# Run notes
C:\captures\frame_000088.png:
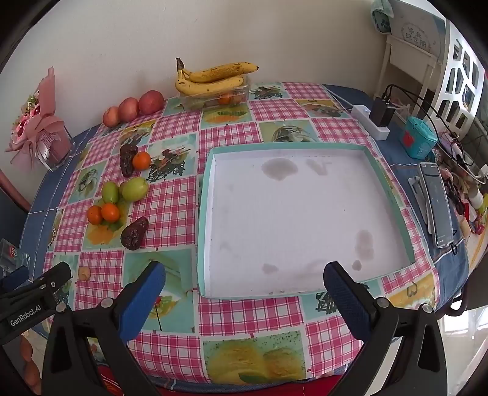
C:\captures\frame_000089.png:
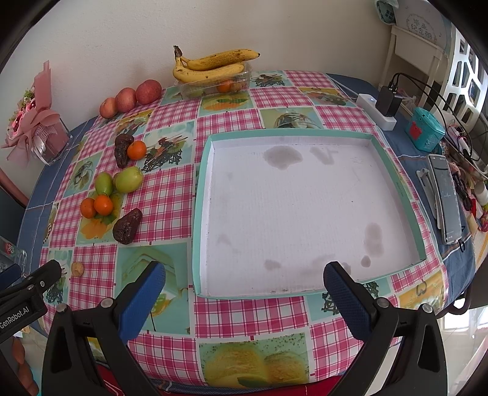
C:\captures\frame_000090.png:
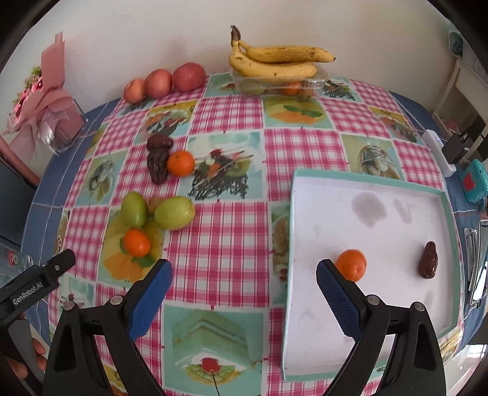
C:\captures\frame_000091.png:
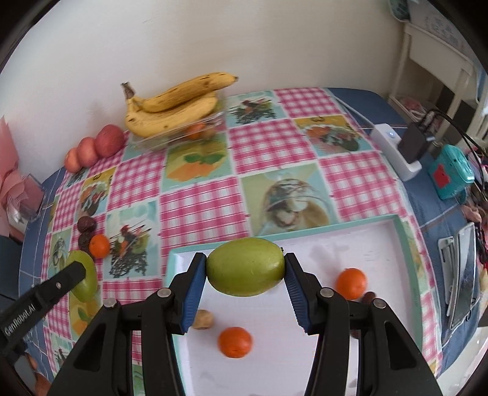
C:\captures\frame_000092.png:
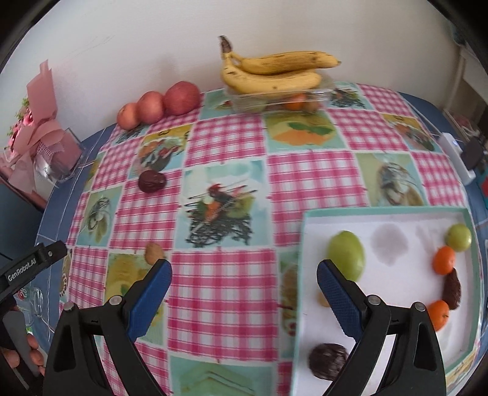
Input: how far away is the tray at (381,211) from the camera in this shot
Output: 16.6 cm
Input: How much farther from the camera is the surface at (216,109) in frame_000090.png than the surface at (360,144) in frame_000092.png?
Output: 8.2 cm
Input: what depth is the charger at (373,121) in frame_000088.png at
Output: 32.9 cm
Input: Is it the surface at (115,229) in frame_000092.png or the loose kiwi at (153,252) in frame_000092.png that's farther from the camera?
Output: The surface at (115,229) in frame_000092.png
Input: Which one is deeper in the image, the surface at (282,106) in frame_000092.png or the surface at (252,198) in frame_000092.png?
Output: The surface at (282,106) in frame_000092.png
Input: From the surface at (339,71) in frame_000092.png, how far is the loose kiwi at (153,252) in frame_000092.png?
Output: 51.4 cm
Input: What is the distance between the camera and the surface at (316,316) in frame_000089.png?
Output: 16.8 cm
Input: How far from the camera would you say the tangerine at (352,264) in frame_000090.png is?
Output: 15.8 cm
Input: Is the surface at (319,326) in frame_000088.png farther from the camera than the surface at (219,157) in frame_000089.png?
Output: No
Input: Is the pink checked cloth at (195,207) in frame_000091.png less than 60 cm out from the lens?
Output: Yes
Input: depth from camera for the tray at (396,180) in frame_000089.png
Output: 21.5 cm
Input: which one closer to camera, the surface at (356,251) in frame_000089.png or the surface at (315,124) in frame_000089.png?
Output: The surface at (356,251) in frame_000089.png
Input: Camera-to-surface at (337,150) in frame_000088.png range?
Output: 30.0 cm
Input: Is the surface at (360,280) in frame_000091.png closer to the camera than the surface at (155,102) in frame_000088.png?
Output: Yes
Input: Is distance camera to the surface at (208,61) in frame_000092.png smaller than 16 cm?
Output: No
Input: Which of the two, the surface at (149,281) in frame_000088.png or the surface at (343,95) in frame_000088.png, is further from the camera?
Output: The surface at (343,95) in frame_000088.png
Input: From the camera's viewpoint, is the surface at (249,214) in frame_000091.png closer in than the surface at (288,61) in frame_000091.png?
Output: Yes
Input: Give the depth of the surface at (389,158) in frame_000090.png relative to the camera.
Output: 23.8 cm
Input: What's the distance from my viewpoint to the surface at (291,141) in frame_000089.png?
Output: 28.7 cm
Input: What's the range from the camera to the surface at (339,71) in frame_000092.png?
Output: 30.9 cm
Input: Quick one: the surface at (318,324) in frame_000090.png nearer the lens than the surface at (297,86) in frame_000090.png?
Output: Yes
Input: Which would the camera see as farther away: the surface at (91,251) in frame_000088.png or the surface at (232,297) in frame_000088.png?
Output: The surface at (91,251) in frame_000088.png
